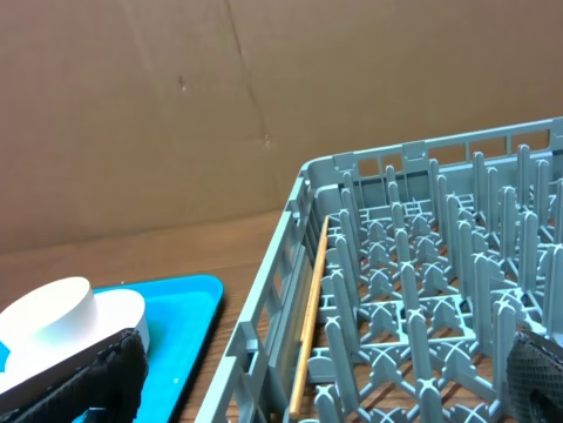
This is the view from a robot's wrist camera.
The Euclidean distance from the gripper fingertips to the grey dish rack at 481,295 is 22.8 cm.
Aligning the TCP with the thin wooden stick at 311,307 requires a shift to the left.
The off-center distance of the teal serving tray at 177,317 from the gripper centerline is 16.8 cm left.
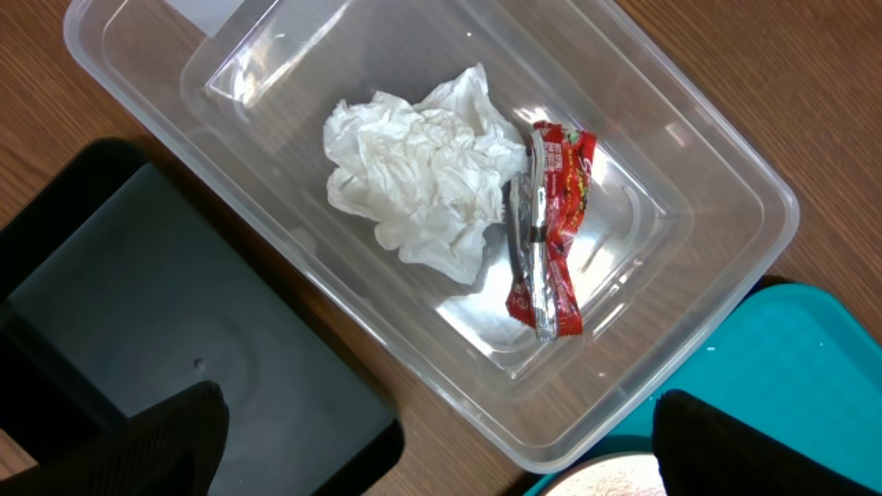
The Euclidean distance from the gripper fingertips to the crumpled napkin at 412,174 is 18.5 cm.
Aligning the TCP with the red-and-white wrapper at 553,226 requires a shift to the right.
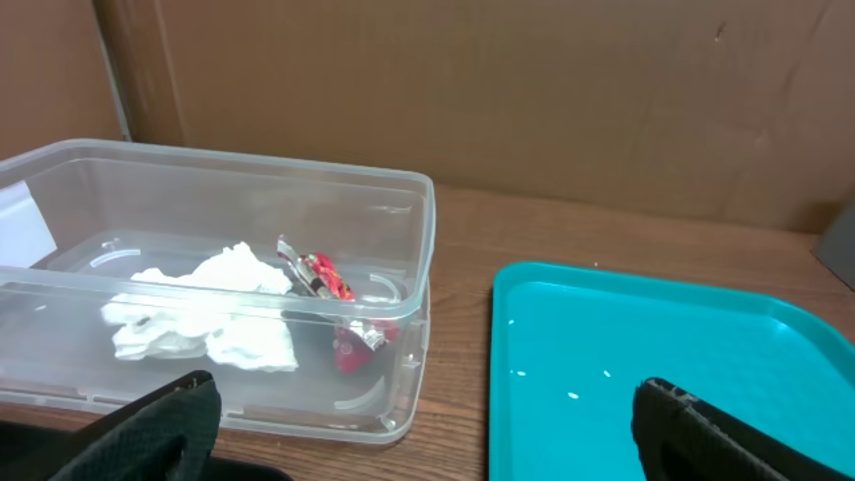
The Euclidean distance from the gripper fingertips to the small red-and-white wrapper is 26.5 cm.
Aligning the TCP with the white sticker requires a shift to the left.
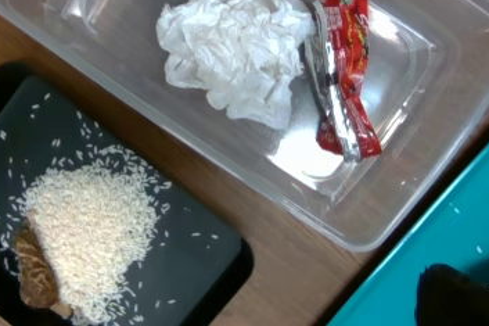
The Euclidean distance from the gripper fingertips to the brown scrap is 35.3 cm.
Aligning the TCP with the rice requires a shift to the left.
